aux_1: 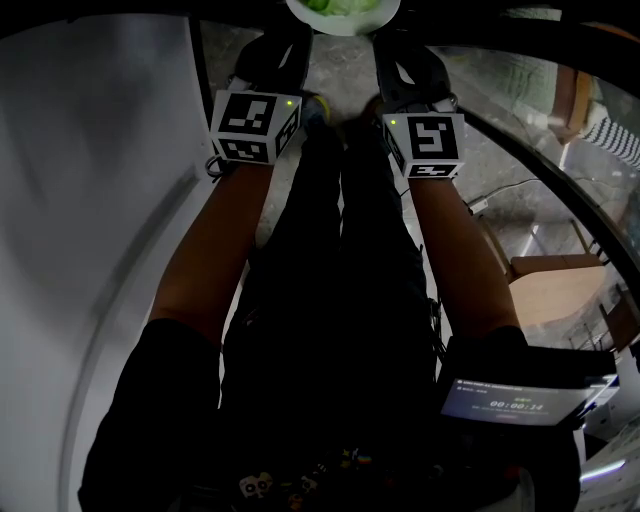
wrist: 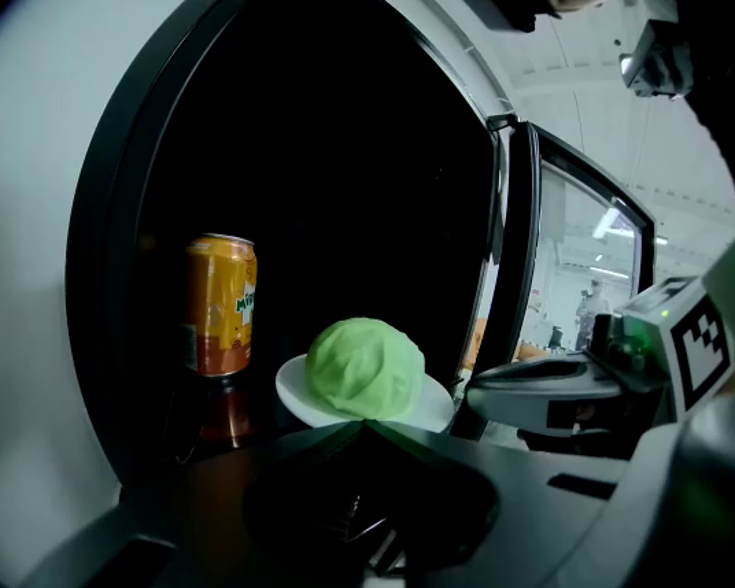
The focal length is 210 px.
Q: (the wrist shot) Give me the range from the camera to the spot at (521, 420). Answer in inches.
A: The spot at (521, 420) is at a depth of 4.3 in.
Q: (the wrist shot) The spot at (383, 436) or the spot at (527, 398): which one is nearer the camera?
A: Comparing how far the spot at (383, 436) and the spot at (527, 398) are from the camera, the nearer is the spot at (383, 436).
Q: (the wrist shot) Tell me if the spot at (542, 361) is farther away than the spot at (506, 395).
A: yes
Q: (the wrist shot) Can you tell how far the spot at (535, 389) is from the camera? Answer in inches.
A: The spot at (535, 389) appears at a camera distance of 4.1 in.
